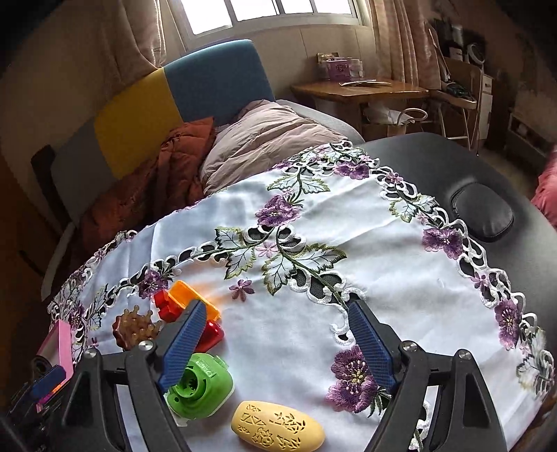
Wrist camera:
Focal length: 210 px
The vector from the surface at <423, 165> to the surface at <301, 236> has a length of 27.0 cm.
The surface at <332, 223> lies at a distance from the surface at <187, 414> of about 26.0 cm.
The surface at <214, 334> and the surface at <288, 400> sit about 9.2 cm from each other.
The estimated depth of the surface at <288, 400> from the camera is 14.6 cm.
